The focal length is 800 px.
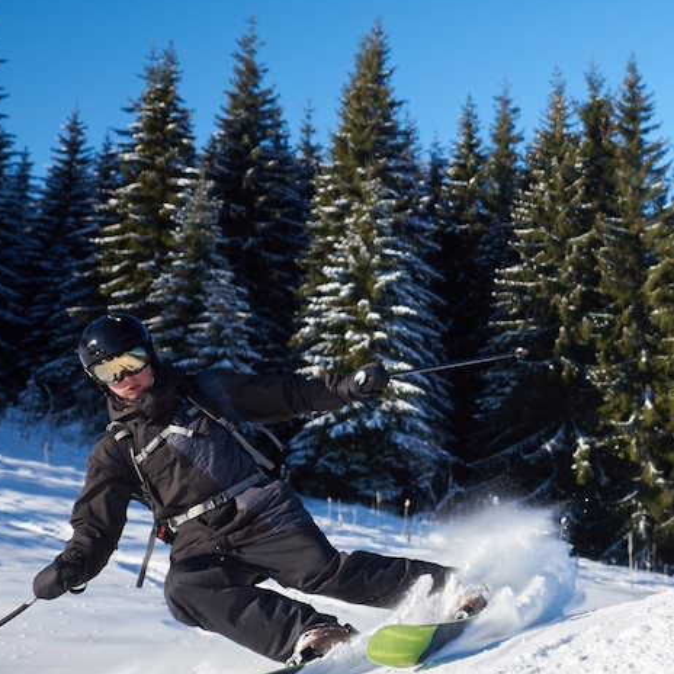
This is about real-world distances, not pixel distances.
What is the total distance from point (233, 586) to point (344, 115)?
20.6m

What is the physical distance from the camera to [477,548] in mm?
4649

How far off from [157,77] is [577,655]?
24.7m

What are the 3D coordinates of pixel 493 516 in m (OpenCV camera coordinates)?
(1.11, 1.28, 5.71)

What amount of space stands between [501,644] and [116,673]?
202 centimetres

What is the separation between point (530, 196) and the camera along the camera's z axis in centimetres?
2401

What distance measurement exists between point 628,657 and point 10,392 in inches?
957

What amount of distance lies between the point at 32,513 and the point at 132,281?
48.6ft

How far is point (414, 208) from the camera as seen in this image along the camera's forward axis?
22.9m

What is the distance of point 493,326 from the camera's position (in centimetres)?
2364

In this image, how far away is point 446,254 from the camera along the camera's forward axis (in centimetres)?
2731

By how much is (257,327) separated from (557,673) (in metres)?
21.3

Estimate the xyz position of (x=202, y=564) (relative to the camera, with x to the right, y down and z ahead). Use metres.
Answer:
(-0.66, 1.12, 3.87)

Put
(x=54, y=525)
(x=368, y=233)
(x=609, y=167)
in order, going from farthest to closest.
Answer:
1. (x=609, y=167)
2. (x=368, y=233)
3. (x=54, y=525)

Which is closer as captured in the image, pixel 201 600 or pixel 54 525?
pixel 201 600

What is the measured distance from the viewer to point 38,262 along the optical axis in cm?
2662

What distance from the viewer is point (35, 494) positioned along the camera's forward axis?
30.3 ft

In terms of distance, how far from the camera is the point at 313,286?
71.5 ft

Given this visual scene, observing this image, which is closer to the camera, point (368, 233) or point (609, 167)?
point (368, 233)

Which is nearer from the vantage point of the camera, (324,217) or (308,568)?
(308,568)

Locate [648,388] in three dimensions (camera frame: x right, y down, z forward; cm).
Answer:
(853, 143, 2233)

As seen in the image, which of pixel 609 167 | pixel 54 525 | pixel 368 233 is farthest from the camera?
pixel 609 167

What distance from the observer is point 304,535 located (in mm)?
4046
